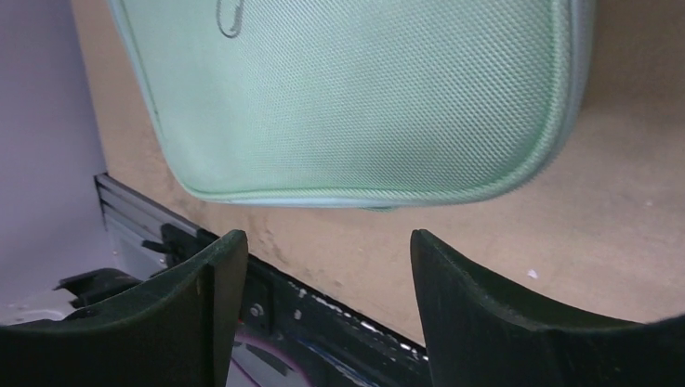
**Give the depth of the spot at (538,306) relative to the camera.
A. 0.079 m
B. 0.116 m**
A. 0.079 m

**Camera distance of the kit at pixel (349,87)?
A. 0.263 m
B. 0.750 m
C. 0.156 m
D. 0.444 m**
C. 0.156 m

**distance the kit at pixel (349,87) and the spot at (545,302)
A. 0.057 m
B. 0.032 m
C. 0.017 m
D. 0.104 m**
D. 0.104 m

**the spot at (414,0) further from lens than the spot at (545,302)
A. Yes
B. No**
A. Yes

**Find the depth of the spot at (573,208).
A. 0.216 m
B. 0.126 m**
A. 0.216 m

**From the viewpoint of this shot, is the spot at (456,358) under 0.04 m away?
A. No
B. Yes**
A. No

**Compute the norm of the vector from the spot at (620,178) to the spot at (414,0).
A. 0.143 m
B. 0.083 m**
A. 0.143 m

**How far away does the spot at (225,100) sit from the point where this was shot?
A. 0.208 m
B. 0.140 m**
A. 0.208 m

